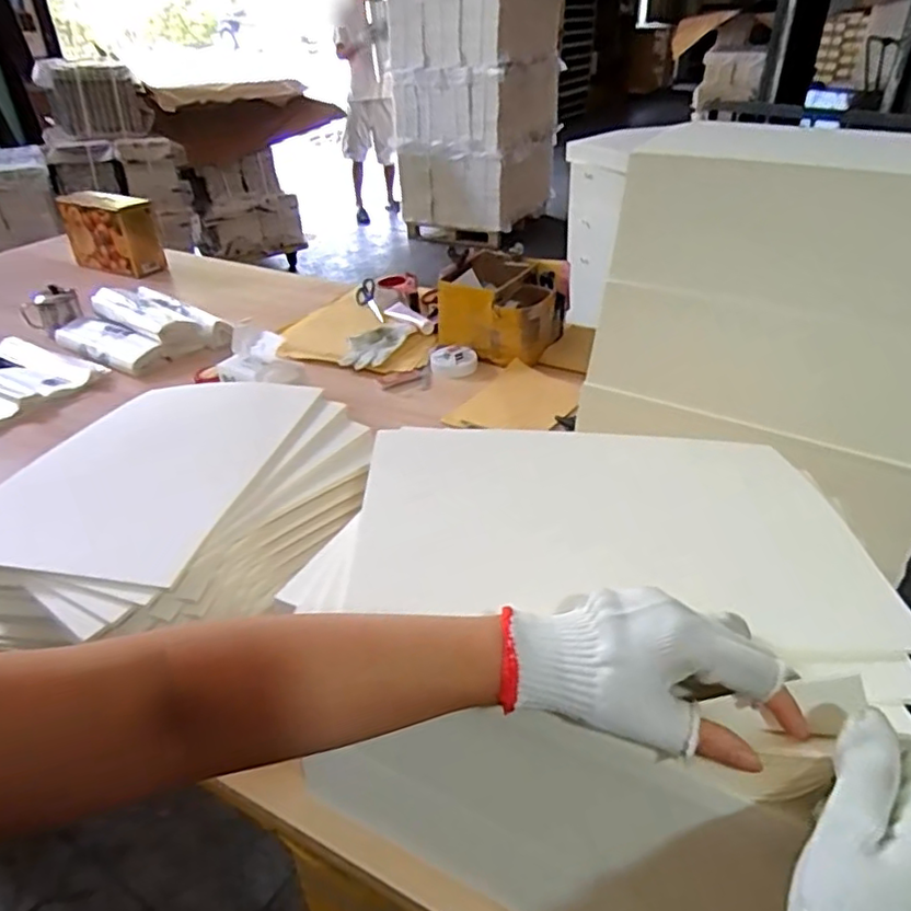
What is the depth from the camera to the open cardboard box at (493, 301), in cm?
155.6
